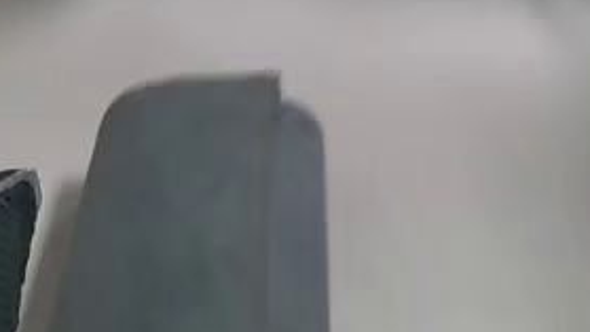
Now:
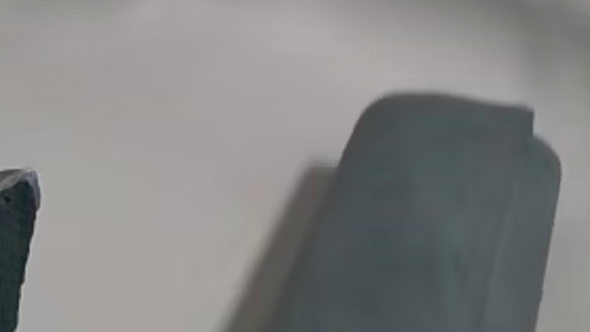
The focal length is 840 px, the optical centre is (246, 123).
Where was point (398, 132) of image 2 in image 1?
[142, 128]
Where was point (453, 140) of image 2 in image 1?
[201, 127]
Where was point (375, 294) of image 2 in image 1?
[145, 322]
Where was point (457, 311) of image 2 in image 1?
[239, 316]
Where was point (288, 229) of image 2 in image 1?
[48, 268]
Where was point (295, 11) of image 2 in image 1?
[15, 26]
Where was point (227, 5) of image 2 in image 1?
out of view
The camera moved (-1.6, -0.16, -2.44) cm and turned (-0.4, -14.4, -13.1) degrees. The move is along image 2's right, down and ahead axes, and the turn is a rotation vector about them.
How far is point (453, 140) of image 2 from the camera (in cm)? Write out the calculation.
In image 1: (201, 127)
Lens distortion: small
Corrected for the turn = (201, 127) rotated by (0.4, 14.4, 13.1) degrees = (413, 135)
Parallax in x = 413 - 453 = -40 px
Pixels from centre = 413 - 246 = 167 px
Depth = (focal length * move right - pixels from centre * move ahead) / parallax = (840 * (-1.6) - 167 * (-2.44)) / (-40) = (-1344 - (-407.48)) / (-40) = -936.52 / (-40) = 23.4 cm
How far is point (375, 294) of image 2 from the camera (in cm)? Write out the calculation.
In image 1: (145, 322)
Lens distortion: small
Corrected for the turn = (145, 322) rotated by (0.4, 14.4, 13.1) degrees = (314, 311)
Parallax in x = 314 - 375 = -61 px
Pixels from centre = 314 - 246 = 68 px
Depth = (focal length * move right - pixels from centre * move ahead) / parallax = (840 * (-1.6) - 68 * (-2.44)) / (-61) = (-1344 - (-165.92)) / (-61) = -1178.08 / (-61) = 19.3 cm
